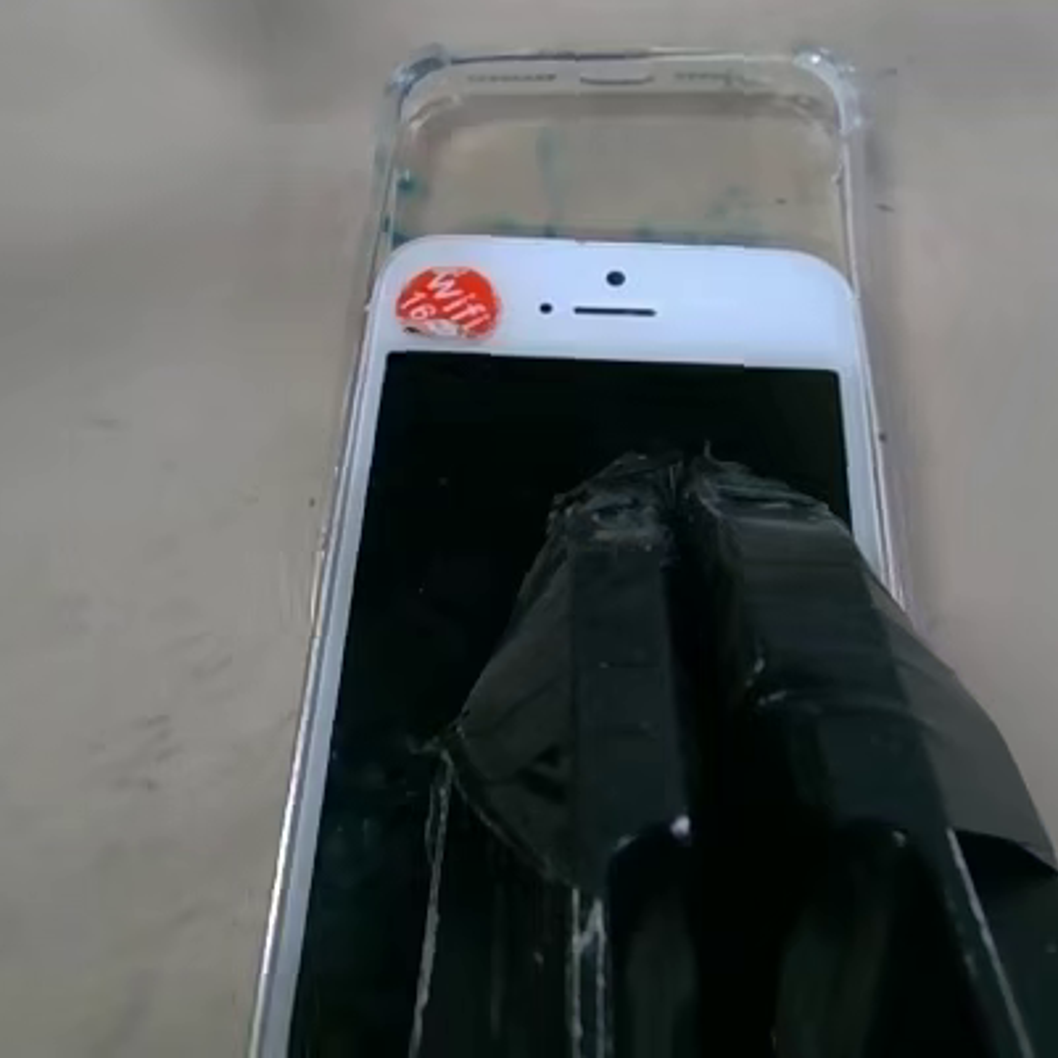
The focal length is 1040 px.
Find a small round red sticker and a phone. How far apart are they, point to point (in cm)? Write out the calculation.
Small round red sticker: pixel (444, 302), depth ≈ 11.9 cm
Phone: pixel (449, 518), depth ≈ 10.9 cm
Offset across the image ≈ 2.4 cm
Depth offset = 11.9 - 10.9 = 1.0 cm
Straight-line distance = sqrt(offset across the image^2 + depth offset^2) = sqrt(2.4^2 + 1.0^2) = 2.6 cm
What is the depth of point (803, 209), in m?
0.125
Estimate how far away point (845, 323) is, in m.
0.118
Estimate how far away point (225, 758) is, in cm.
10.3
